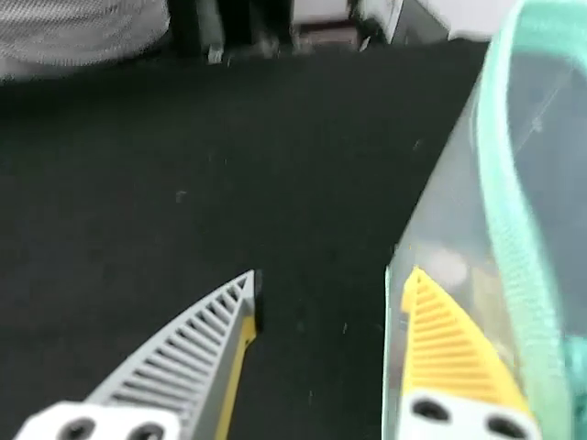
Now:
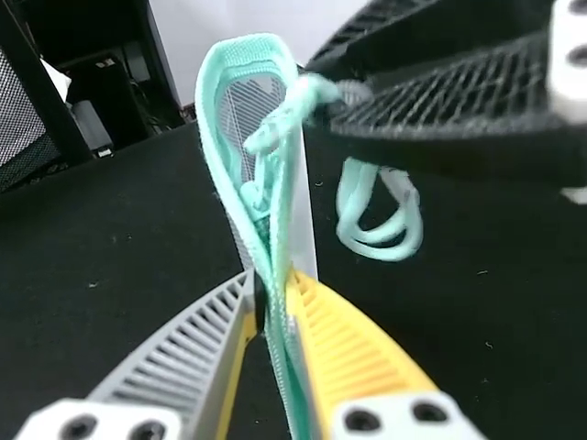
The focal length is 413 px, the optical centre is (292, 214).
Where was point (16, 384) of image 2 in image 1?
[93, 266]
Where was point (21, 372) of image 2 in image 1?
[101, 257]
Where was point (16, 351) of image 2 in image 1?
[102, 235]
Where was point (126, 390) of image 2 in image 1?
on the gripper
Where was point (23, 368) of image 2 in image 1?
[104, 254]
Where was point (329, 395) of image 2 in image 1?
on the gripper
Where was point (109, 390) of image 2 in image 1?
on the gripper
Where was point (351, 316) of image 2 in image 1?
on the gripper
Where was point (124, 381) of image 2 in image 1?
on the gripper
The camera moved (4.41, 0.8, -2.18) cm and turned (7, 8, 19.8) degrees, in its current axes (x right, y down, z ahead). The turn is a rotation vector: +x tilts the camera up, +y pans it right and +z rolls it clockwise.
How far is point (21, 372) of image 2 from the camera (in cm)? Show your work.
Match in image 1: (101, 257)
Lens distortion: small
With the camera's turn undone = (101, 257) rotated by (-7, -8, -19.8) degrees = (58, 394)
Disparity in x = 58 - 21 = 37 px
Pixels from centre = 58 - 292 = -234 px
Depth = (focal length * move right - pixels from centre * move ahead) / disparity = (413 * 4.41 - (-234) * (-2.18)) / 37 = (1821.33 - 510.12) / 37 = 1311.21 / 37 = 35.4 cm
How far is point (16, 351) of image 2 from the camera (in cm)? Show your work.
Match in image 1: (102, 235)
Lens distortion: small
With the camera's turn undone = (102, 235) rotated by (-7, -8, -19.8) degrees = (52, 370)
Disparity in x = 52 - 16 = 36 px
Pixels from centre = 52 - 292 = -240 px
Depth = (focal length * move right - pixels from centre * move ahead) / disparity = (413 * 4.41 - (-240) * (-2.18)) / 36 = (1821.33 - 523.2) / 36 = 1298.13 / 36 = 36.1 cm
